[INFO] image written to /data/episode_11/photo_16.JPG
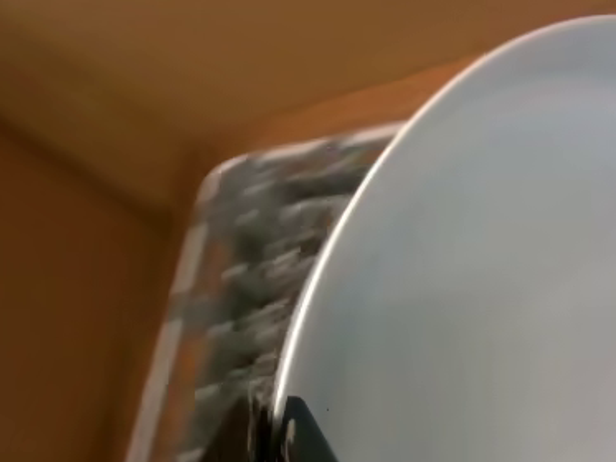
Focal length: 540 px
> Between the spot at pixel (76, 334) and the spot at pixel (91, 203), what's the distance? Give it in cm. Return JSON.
{"value_cm": 16.5}
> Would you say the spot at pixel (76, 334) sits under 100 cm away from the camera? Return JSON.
{"value": true}
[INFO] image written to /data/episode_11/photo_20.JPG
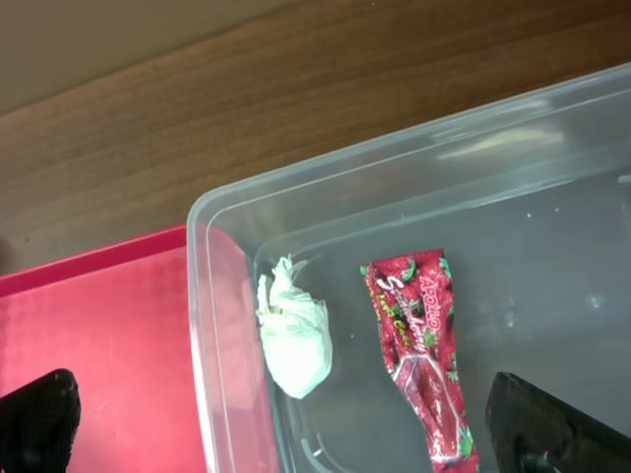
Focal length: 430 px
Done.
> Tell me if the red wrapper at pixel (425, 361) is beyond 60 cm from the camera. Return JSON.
{"value": false}
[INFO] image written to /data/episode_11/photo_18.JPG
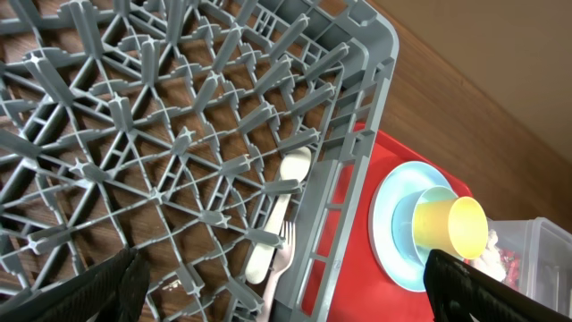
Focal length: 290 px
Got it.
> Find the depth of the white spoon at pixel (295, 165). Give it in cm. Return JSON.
{"value_cm": 33.5}
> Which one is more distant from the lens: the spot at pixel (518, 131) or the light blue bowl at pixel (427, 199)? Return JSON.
{"value": "spot at pixel (518, 131)"}
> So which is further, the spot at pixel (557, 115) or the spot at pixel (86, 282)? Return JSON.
{"value": "spot at pixel (557, 115)"}
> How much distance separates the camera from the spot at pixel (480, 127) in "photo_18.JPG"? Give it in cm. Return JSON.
{"value_cm": 55.5}
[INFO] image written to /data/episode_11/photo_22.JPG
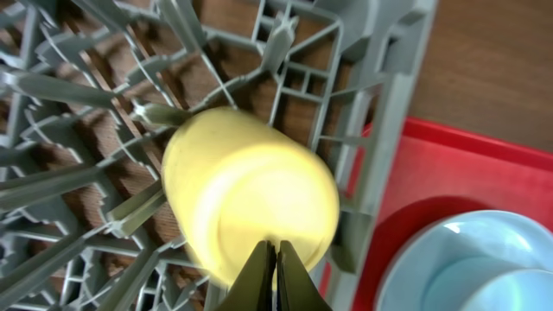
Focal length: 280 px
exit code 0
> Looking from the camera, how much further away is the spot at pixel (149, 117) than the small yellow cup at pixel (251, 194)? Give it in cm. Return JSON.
{"value_cm": 2.5}
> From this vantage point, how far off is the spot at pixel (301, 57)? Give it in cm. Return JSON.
{"value_cm": 21.5}
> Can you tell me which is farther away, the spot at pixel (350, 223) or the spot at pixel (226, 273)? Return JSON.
{"value": "spot at pixel (350, 223)"}
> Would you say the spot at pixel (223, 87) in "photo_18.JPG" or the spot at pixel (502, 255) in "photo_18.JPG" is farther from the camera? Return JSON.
{"value": "spot at pixel (502, 255) in \"photo_18.JPG\""}
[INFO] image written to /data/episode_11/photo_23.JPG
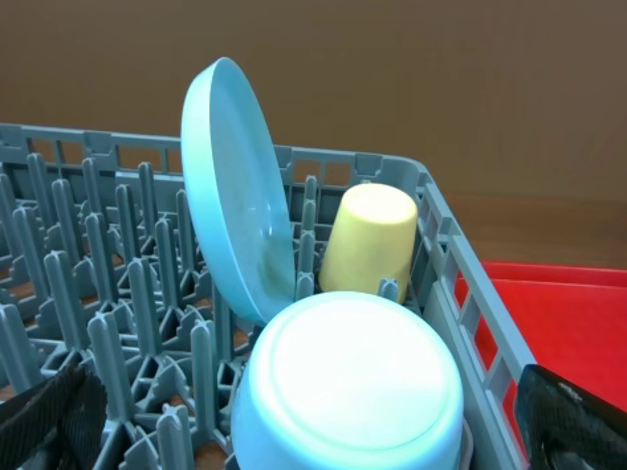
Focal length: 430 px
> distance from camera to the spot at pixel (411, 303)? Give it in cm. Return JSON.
{"value_cm": 37.6}
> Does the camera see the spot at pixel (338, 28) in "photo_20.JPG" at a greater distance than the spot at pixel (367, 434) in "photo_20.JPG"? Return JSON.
{"value": true}
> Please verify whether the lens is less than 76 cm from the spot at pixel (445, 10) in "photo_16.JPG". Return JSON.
{"value": true}
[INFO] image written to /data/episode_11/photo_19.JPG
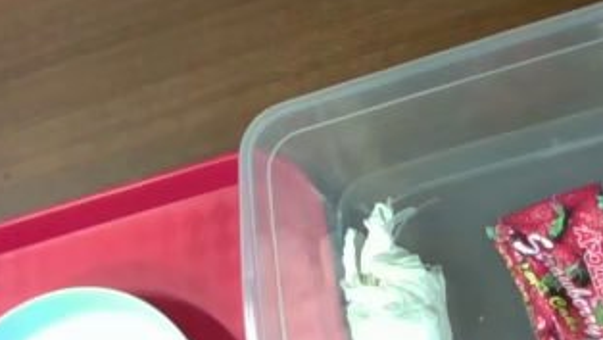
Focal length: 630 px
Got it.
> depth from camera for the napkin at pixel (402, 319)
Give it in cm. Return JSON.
{"value_cm": 26.1}
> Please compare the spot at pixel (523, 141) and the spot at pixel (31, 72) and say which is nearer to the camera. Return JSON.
{"value": "spot at pixel (523, 141)"}
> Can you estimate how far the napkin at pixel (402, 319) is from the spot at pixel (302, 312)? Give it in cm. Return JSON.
{"value_cm": 4.7}
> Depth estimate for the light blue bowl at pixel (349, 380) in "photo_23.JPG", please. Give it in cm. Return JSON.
{"value_cm": 18.9}
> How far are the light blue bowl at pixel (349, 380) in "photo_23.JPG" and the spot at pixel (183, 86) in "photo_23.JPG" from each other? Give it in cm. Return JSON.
{"value_cm": 49.4}
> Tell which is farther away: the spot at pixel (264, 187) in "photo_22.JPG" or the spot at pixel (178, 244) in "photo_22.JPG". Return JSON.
{"value": "spot at pixel (178, 244) in \"photo_22.JPG\""}
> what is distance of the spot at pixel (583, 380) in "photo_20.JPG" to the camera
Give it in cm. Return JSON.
{"value_cm": 26.3}
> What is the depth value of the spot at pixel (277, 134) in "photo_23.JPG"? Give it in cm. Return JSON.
{"value_cm": 59.8}
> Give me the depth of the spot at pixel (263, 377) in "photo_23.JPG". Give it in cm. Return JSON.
{"value_cm": 18.7}
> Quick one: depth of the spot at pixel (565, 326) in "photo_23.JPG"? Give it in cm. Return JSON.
{"value_cm": 38.5}
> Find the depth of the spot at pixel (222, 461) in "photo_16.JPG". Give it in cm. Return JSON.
{"value_cm": 6.8}
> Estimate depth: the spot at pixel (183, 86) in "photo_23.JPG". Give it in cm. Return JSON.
{"value_cm": 56.6}
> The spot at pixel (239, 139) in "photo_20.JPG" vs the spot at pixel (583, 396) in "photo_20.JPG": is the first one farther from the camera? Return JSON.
{"value": true}
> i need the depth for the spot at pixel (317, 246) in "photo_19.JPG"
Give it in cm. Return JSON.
{"value_cm": 28.8}
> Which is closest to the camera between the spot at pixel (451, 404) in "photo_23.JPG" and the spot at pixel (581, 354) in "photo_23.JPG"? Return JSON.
{"value": "spot at pixel (451, 404) in \"photo_23.JPG\""}
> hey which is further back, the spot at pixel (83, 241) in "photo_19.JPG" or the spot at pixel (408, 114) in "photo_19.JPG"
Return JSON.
{"value": "spot at pixel (83, 241) in \"photo_19.JPG\""}
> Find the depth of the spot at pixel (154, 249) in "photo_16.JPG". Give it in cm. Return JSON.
{"value_cm": 63.2}
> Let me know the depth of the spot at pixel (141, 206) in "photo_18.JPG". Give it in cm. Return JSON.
{"value_cm": 28.1}
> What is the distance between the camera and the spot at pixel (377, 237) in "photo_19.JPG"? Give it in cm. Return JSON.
{"value_cm": 28.7}
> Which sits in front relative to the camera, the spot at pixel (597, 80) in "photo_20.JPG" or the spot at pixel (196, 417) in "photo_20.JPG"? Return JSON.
{"value": "spot at pixel (597, 80) in \"photo_20.JPG\""}
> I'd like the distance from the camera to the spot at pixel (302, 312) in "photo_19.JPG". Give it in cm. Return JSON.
{"value_cm": 24.2}
